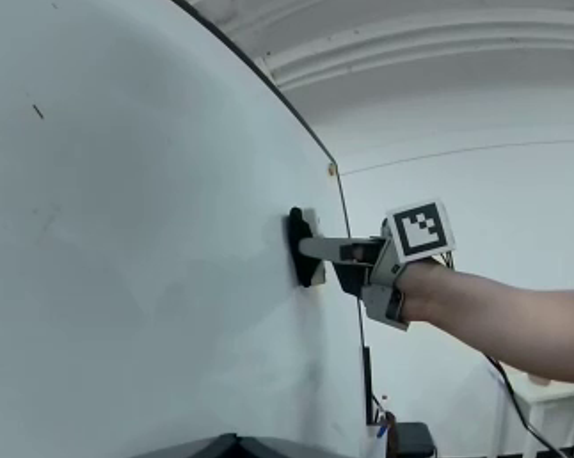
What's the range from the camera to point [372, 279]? Around 13 in.
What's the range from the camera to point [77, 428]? Around 3 in.
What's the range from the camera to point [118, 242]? Around 6 in.
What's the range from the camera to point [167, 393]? Around 6 in.
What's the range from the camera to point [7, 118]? Around 4 in.
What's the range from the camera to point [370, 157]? Around 82 in.
